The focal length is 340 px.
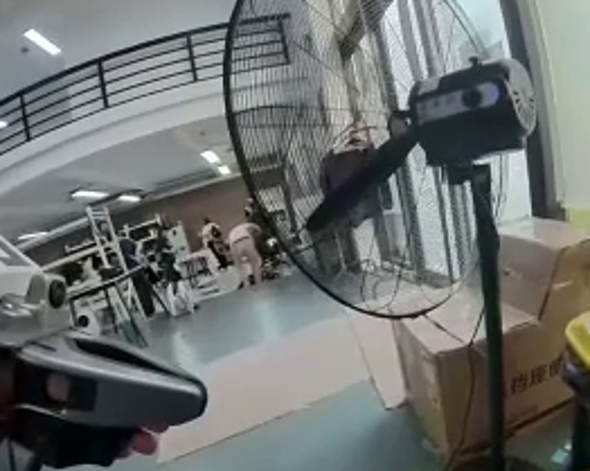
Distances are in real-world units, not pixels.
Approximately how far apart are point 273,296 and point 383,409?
2.581 m

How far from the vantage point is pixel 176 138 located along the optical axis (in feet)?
16.854

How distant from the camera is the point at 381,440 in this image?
3.671 feet

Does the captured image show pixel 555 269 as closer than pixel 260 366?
Yes

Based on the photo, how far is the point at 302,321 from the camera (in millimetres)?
2726

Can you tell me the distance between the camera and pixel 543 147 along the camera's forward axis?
1.218 metres

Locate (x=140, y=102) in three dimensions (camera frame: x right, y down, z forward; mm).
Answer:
(-1956, -1693, 4362)

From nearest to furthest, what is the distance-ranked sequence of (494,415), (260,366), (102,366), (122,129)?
(102,366) < (494,415) < (260,366) < (122,129)

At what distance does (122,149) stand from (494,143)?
17.157ft

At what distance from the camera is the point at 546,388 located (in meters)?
0.845

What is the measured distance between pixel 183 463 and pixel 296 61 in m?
1.582

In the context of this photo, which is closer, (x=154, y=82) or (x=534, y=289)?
(x=534, y=289)

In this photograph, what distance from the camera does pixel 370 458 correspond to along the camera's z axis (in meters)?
1.043

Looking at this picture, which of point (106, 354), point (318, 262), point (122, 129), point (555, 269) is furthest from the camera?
point (122, 129)

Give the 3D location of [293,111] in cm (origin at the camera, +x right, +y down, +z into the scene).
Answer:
(-0.5, -16.8, 47.5)

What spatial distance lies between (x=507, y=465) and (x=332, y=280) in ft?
2.923

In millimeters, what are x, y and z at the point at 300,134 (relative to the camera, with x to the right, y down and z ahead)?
(5, -140, 484)

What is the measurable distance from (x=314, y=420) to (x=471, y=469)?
29.88 inches

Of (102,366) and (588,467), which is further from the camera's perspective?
(588,467)

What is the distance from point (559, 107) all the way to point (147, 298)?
5.052 meters

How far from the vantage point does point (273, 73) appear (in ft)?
1.483

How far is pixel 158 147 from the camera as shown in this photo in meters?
5.321

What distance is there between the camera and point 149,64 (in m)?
4.439
